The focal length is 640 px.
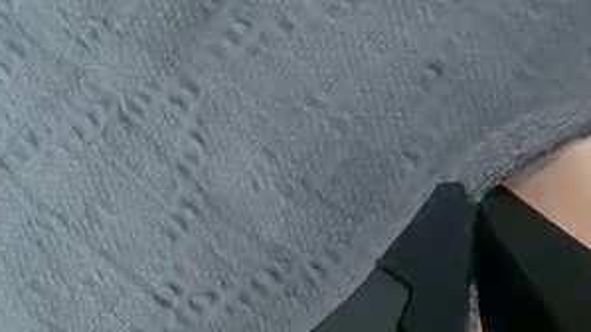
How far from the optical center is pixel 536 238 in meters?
0.08

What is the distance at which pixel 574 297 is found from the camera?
0.209 feet

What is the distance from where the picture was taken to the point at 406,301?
6.6 cm

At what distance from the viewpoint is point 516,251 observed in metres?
0.07

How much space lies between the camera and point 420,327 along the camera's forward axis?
60 mm

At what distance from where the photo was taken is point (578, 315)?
60 millimetres

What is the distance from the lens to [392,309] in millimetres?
64

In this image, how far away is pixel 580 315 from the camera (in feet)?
0.20

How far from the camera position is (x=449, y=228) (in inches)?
3.27
